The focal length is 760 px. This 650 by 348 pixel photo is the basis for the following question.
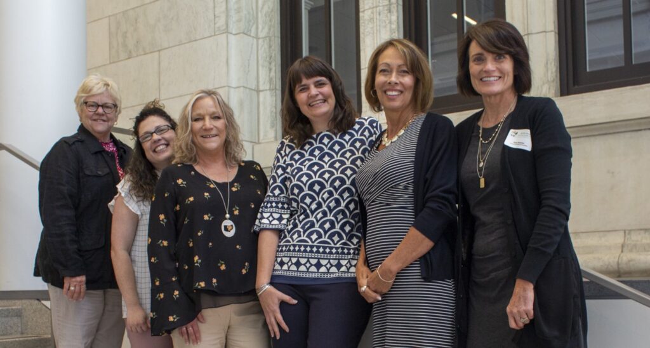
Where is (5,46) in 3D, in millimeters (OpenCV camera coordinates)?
(-2386, -955, 5660)

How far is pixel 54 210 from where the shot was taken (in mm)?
3770

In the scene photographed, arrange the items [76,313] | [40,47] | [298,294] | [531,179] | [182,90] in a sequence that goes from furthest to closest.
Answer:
1. [182,90]
2. [40,47]
3. [76,313]
4. [298,294]
5. [531,179]

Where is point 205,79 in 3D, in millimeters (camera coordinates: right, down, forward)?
(-1158, -912, 7336)

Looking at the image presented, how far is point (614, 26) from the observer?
18.6 ft

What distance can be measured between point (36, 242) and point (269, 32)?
125 inches

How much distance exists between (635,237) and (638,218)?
14 centimetres

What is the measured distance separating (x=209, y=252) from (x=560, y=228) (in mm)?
1444

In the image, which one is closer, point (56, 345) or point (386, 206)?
point (386, 206)

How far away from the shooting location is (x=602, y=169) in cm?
528

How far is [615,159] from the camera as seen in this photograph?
5223mm

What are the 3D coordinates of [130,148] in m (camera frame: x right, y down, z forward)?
(-1.09, -0.14, 4.26)

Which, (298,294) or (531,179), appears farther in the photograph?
(298,294)

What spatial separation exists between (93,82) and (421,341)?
2358mm

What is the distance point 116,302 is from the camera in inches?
154

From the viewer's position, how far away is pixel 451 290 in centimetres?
269

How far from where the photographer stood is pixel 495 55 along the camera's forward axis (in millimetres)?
2715

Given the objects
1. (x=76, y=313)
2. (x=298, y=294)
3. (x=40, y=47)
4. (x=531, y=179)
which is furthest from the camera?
(x=40, y=47)

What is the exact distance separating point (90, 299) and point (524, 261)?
2.31 metres

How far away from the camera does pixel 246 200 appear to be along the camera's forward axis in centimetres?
327

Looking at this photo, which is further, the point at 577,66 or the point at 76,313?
the point at 577,66

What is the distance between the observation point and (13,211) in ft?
17.6

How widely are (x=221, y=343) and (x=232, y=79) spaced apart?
14.3 feet
